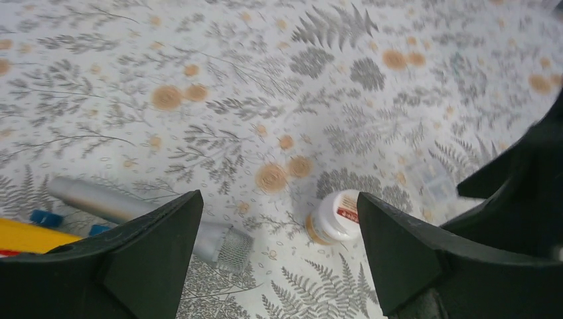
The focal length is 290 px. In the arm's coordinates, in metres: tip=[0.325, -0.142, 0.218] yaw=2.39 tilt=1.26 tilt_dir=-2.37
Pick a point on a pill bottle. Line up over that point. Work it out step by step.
Pill bottle: at (333, 222)
Where the gripper would land: (258, 242)
Error right in the image ≈ 0.063 m
Error up in the image ≈ 0.007 m
Image right, in the arm's axes = (cos(yaw), sin(yaw)) = (cos(2.39), sin(2.39)) = (-0.731, 0.683)
Image up, in the arm's axes = (-sin(yaw), cos(yaw)) = (-0.683, -0.731)
Move = error right × image right + error up × image up = 0.063 × (-0.731, 0.683) + 0.007 × (-0.683, -0.731) = (-0.051, 0.038) m
New position = tip + move = (0.325, -0.142) + (-0.051, 0.038) = (0.274, -0.104) m
Distance to move = √((-0.051)² + 0.038²) = 0.064 m
Lined up before moving (within 0.02 m)? 0.064 ≥ 0.02, so no
